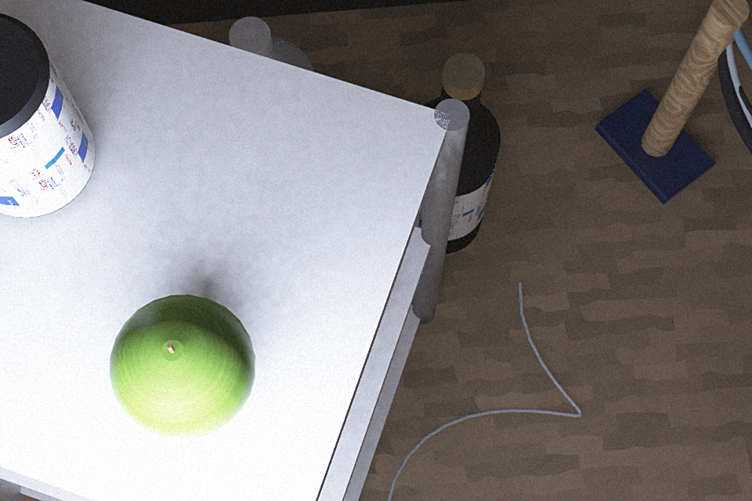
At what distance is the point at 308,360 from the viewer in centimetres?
64.8

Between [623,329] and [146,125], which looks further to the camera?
[623,329]

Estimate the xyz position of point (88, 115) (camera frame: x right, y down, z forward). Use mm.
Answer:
(-170, -80, 696)

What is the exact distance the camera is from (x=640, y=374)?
108.5 centimetres

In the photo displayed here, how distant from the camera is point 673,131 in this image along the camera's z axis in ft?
3.557

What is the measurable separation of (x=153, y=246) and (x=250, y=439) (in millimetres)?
125

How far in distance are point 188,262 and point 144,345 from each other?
3.72 inches

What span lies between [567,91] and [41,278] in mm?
664

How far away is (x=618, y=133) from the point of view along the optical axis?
1.148m

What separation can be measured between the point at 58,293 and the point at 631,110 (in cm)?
67.5

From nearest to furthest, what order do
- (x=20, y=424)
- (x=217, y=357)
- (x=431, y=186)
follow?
(x=217, y=357) < (x=20, y=424) < (x=431, y=186)

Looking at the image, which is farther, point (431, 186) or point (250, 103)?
point (431, 186)

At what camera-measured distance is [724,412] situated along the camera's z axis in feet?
3.524

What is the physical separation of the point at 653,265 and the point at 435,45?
0.312 meters

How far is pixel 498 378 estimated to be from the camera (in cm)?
108.4

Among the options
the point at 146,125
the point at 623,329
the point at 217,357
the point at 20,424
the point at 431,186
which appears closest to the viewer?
the point at 217,357

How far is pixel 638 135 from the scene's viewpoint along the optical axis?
1.147m

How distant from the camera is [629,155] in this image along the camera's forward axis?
1.140 meters

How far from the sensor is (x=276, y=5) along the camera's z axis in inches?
58.75

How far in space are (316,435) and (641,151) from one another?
0.616 m

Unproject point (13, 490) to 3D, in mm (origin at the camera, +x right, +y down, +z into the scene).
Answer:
(-313, 207, 1016)

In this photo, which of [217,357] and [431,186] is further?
[431,186]

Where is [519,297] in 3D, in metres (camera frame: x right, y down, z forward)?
(0.135, 0.044, 1.107)
